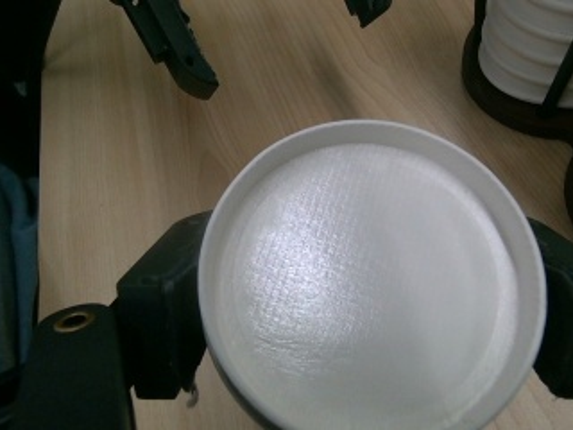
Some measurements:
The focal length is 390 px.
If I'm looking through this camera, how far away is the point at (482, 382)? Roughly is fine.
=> Approx. 0.07 meters.
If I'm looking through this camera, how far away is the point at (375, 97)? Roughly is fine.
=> Approx. 0.24 meters.
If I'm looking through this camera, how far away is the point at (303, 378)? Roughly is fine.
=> Approx. 0.07 meters.
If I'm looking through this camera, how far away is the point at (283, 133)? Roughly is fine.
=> Approx. 0.25 meters.
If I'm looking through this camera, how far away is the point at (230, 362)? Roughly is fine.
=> Approx. 0.07 meters.
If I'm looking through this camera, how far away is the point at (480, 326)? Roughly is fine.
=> Approx. 0.07 meters.
